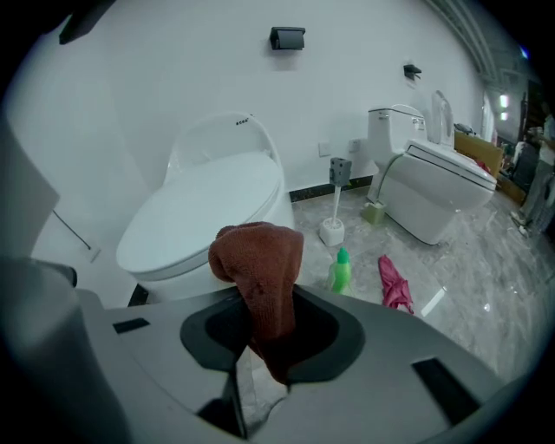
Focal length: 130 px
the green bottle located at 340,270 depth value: 30.7 cm
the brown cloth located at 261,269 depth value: 7.8 cm
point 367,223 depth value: 67.6 cm
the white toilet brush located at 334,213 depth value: 55.9 cm
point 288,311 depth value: 8.0 cm
